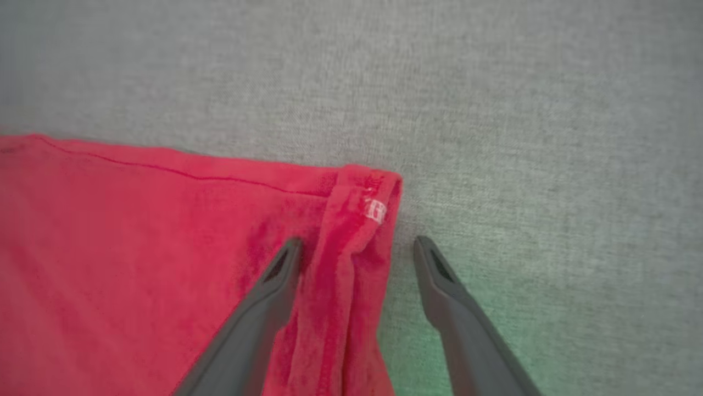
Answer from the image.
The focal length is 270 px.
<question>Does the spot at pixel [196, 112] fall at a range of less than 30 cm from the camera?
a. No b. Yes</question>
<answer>b.</answer>
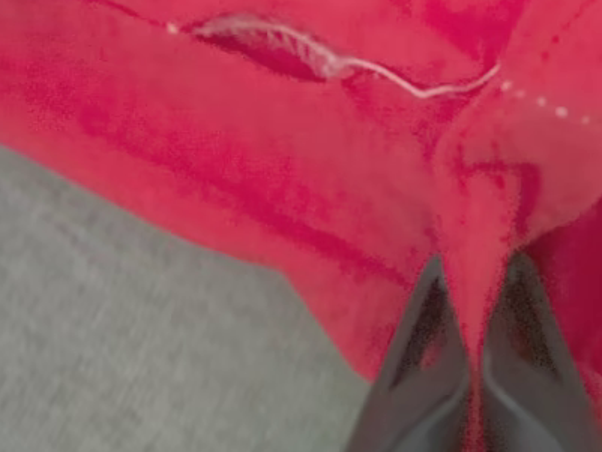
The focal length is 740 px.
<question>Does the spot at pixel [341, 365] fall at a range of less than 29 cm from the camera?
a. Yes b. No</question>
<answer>a.</answer>
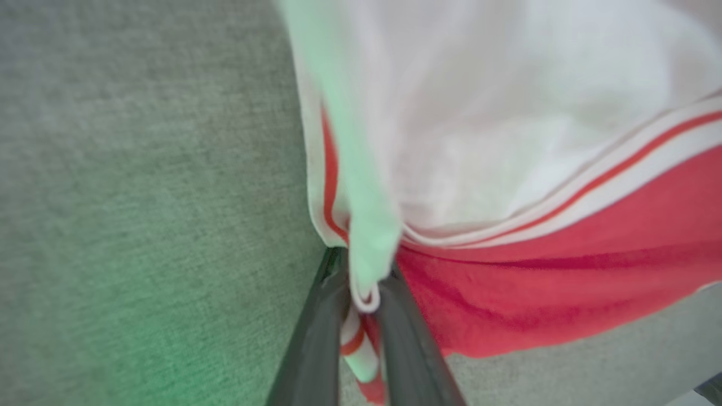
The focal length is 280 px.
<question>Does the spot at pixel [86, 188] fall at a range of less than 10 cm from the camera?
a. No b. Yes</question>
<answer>b.</answer>
